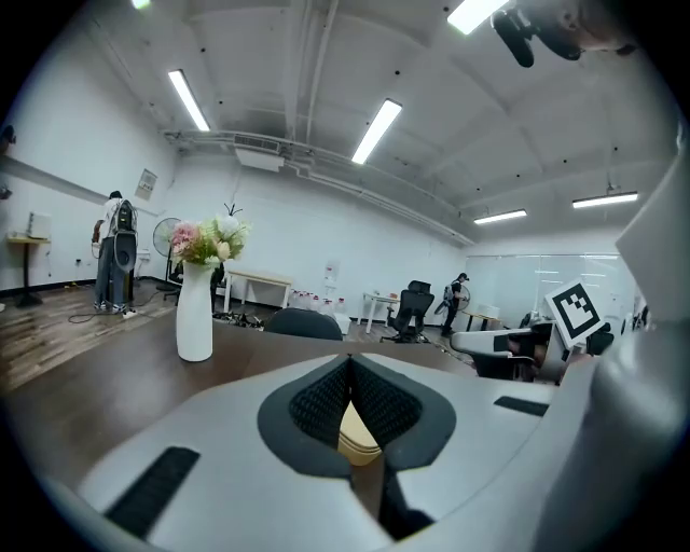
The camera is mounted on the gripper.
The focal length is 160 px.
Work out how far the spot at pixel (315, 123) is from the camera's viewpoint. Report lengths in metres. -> Roughly 2.159 metres.
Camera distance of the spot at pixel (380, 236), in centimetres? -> Close to 356.1 centimetres.
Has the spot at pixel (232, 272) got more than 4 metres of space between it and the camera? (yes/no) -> No.
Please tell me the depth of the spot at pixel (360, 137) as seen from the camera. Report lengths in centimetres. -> The camera is 240.8 centimetres from the spot at pixel (360, 137).
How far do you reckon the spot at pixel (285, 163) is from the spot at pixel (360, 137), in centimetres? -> About 143.0 centimetres, straight-line.
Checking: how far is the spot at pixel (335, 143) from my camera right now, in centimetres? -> Approximately 263.2 centimetres.
